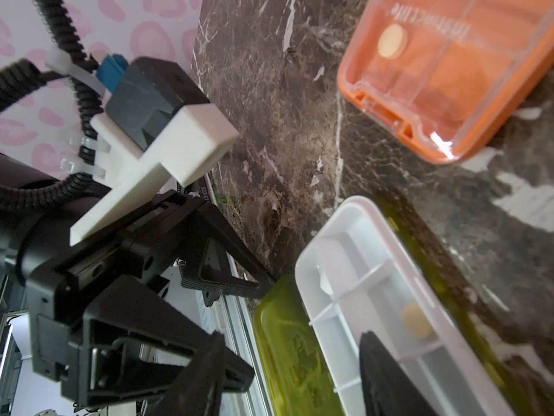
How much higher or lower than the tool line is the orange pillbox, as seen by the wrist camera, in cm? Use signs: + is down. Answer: -8.9
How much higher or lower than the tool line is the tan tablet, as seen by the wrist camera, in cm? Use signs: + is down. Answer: -0.1
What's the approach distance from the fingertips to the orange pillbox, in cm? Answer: 2.6
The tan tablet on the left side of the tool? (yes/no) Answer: no
